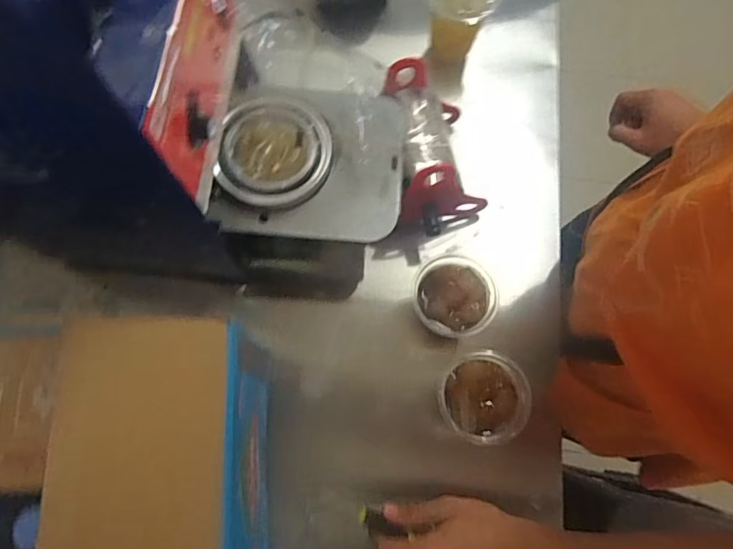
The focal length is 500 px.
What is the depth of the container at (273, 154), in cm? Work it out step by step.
Endpoints: (217, 153), (333, 153)
Real size ≈ 12.0 cm
Size in pixels = 333 − 217 = 116 px
Distance from the camera = focal length × real size / size in pixels = 500 × 12.0 / 116 = 51.7 cm
